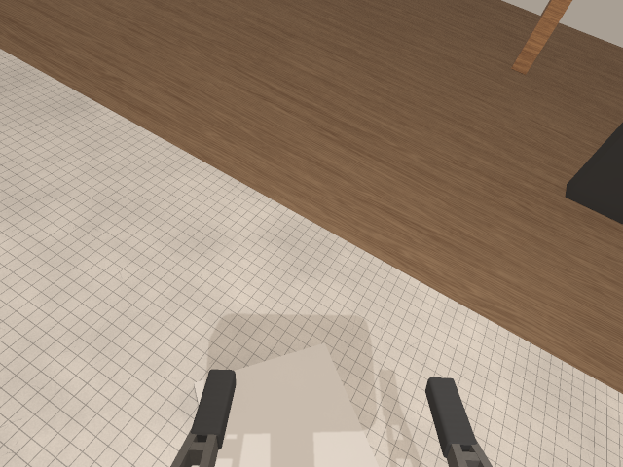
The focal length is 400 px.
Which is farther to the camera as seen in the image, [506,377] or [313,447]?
[506,377]

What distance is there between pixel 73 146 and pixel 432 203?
1433 millimetres

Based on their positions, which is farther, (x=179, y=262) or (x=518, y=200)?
(x=518, y=200)

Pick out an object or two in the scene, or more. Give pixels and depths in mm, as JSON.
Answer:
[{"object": "tile", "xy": [292, 415], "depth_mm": 222}]

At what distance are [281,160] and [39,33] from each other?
130.5cm

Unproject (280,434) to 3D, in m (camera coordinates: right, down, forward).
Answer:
(-0.016, 0.108, 0.215)

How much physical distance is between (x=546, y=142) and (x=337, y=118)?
114.8 centimetres

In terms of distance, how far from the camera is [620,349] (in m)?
1.298

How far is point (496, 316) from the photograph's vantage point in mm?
1285

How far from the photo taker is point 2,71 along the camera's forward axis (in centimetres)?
37.5

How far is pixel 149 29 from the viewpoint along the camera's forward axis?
6.731 feet

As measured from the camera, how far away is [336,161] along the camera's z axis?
1.644 m

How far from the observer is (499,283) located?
1.382m

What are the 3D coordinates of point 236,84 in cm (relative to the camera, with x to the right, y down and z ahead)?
(-35.3, -70.0, 187.8)

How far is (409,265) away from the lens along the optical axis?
1355 mm

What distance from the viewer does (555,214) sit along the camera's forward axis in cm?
171.0

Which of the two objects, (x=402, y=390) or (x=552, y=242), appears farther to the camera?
(x=552, y=242)

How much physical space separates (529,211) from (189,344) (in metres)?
1.757
